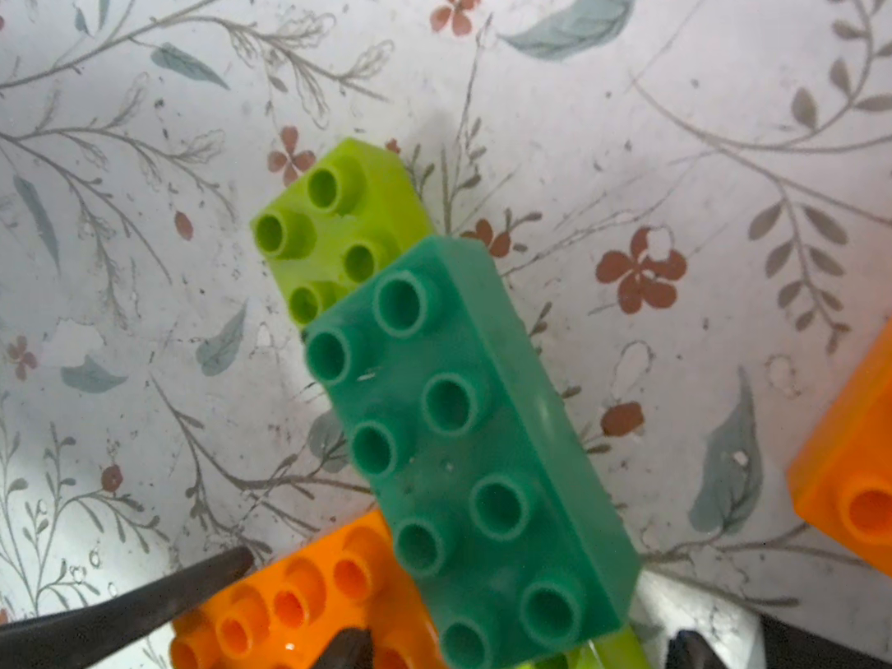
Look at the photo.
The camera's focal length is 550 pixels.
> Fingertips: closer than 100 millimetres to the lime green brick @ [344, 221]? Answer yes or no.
yes
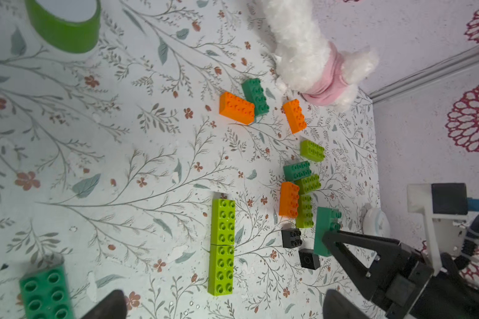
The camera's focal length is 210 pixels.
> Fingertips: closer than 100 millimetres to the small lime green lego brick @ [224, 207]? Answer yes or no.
no
